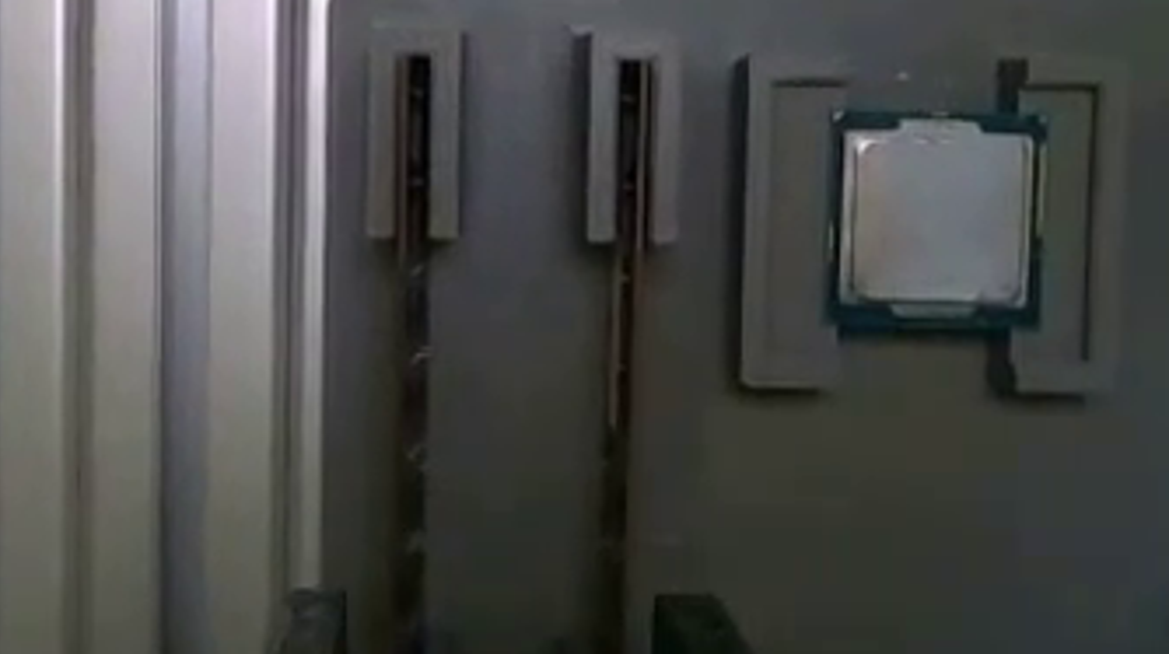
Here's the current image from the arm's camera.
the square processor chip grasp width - 3.4 cm
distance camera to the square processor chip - 23.4 cm
